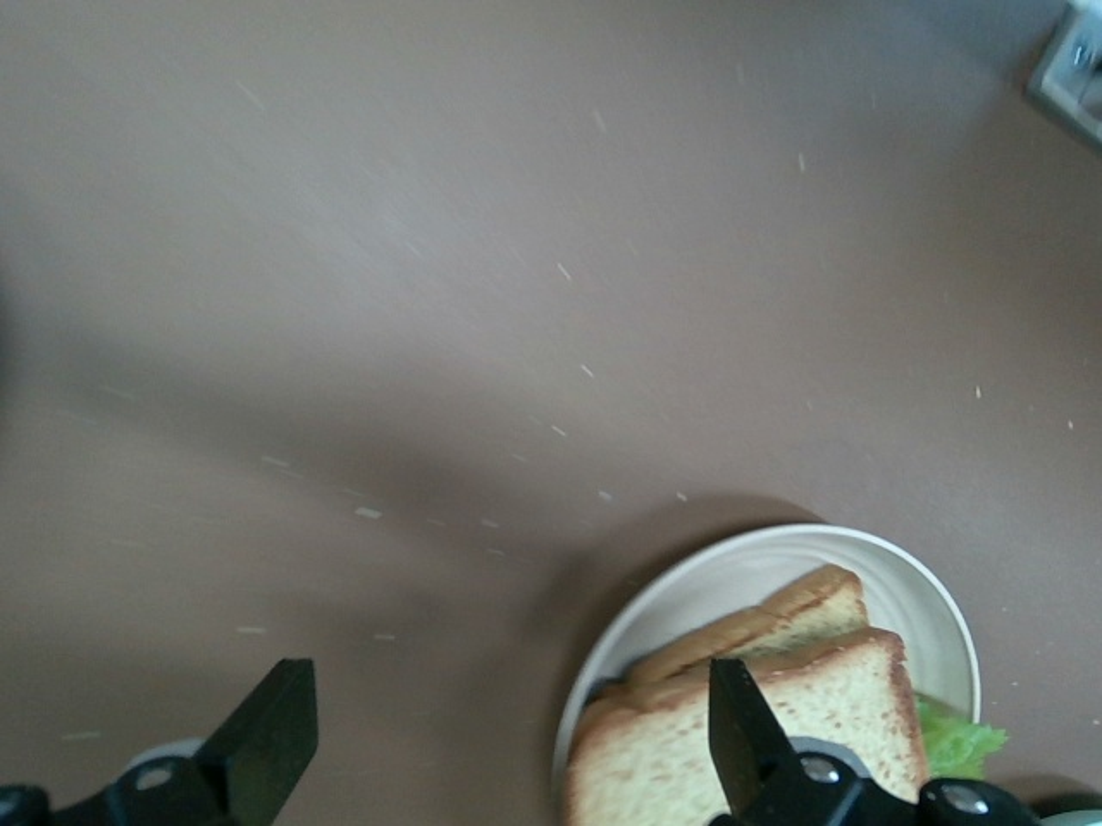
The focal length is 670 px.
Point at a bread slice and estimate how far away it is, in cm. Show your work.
Position in the image: (820, 606)
Endpoints: (633, 666), (861, 590)
Size in pixels = sqrt((861 - 633)**2 + (666 - 590)**2) = 240 px
Real size ~ 10.6 cm
Depth = focal length * real size / size in pixels = 670 * 10.6 / 240 = 29.6 cm
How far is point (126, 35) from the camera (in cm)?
22.2
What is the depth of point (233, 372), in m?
0.245
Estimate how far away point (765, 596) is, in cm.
30.0
